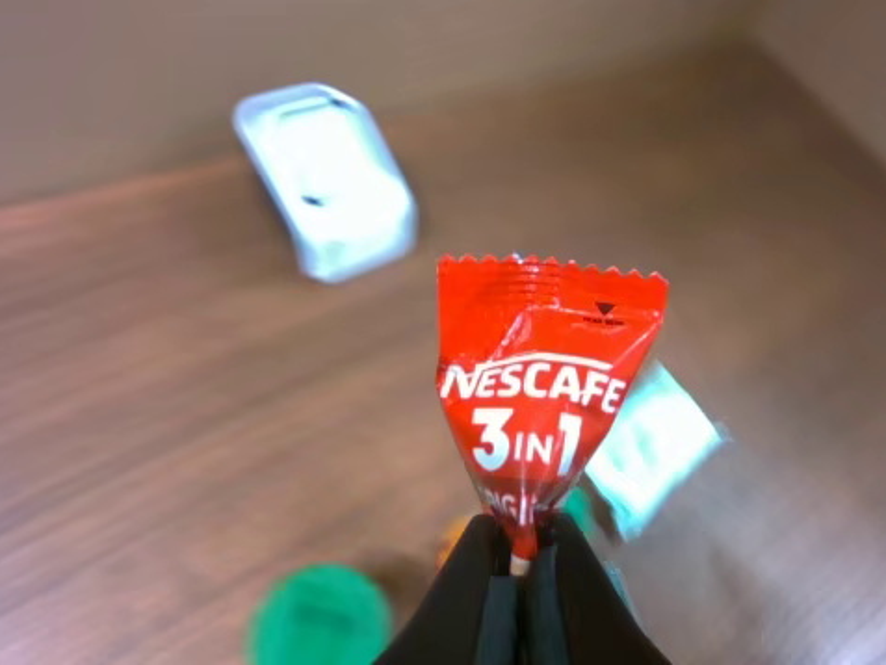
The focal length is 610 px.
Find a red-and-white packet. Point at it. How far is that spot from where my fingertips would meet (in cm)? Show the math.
Where the fingertips would meet: at (519, 545), depth ≈ 9.5 cm
Red-and-white packet: at (550, 324), depth ≈ 9.5 cm
Forward = object depth − fingertip depth = 9.5 − 9.5 = 0.0 cm
Right of the fingertips ≈ 0.5 cm
Down from the fingertips ≈ -3.5 cm
Straight-line distance = √(forward² + right² + down²) = √(0.0² + 0.5² + (-3.5)²) = 3.5 cm
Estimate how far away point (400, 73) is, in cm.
56.8
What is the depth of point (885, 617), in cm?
47.2
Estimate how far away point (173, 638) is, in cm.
34.4
